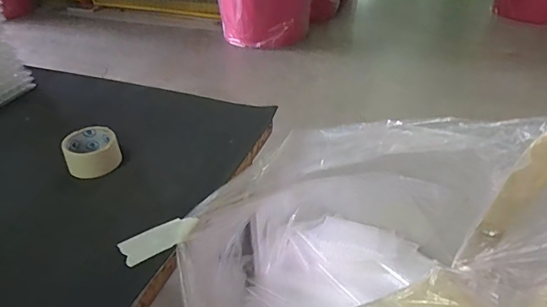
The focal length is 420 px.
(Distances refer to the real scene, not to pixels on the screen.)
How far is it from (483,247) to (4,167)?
978 millimetres

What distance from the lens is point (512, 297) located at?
737 mm

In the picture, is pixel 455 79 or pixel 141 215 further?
pixel 455 79

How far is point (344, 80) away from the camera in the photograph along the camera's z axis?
7.554ft

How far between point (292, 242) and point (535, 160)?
0.78m

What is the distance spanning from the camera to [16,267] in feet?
1.84

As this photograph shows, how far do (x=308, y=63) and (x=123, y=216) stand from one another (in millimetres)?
2147

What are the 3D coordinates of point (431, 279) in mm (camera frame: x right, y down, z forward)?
(305, 243, 812)

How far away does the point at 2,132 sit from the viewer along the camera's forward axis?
0.91 meters

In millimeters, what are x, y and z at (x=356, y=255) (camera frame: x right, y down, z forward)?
(234, 288, 1186)

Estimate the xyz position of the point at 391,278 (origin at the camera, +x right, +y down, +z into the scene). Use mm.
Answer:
(317, 338, 1135)

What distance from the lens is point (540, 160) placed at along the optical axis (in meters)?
0.70

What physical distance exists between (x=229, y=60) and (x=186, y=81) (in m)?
0.36

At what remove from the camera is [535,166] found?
2.344 ft

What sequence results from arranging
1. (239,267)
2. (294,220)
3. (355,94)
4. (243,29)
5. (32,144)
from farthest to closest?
(243,29), (355,94), (294,220), (239,267), (32,144)

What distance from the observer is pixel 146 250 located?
0.58 metres

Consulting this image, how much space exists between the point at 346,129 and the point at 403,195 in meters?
0.47

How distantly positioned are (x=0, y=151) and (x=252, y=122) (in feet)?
1.77

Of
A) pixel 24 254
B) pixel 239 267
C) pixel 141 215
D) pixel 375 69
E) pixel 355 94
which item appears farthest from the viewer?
pixel 375 69

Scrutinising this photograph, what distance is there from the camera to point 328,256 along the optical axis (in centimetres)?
116.7

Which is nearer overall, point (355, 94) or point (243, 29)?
point (355, 94)

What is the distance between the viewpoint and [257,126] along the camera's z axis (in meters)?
0.81

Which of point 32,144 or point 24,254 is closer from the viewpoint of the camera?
point 24,254
